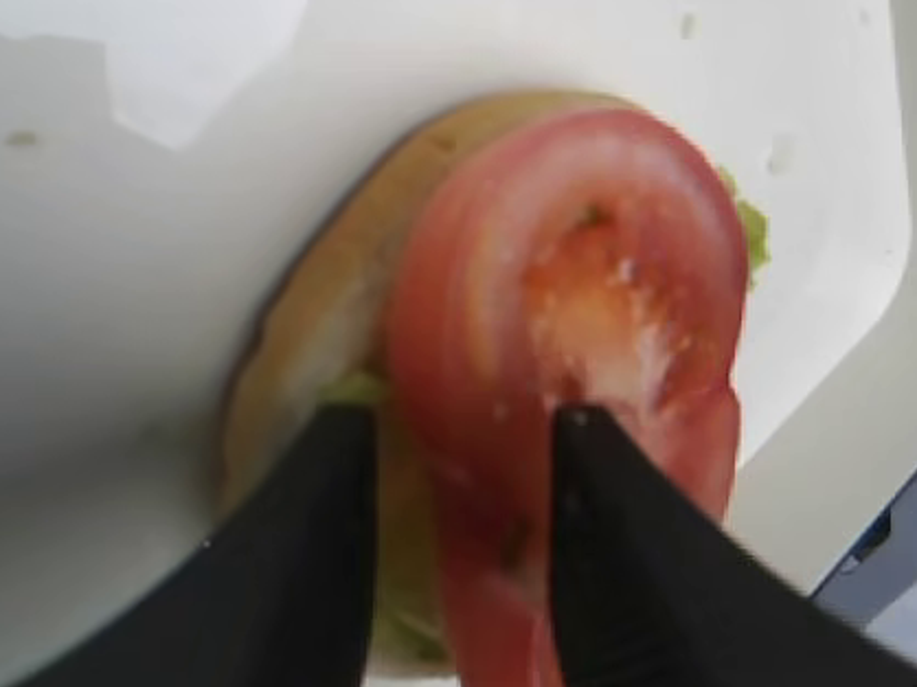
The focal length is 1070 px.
fingers to the tomato slice forward along the approach axis - 1.6 cm
required vertical gripper shift to the tomato slice, wrist frame - up: 2.0 cm
sideways alignment to the tomato slice - right: 1.3 cm
